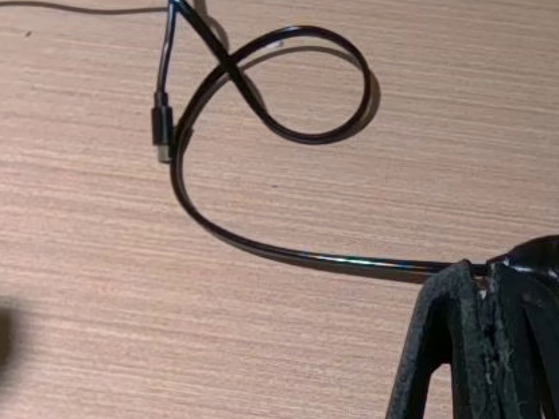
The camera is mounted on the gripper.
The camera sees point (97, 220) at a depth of 37.2 centimeters.
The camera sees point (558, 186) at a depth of 36.7 centimeters.
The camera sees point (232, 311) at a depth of 33.8 centimeters.
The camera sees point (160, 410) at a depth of 31.3 centimeters.
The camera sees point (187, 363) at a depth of 32.5 centimeters.
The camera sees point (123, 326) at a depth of 33.8 centimeters.
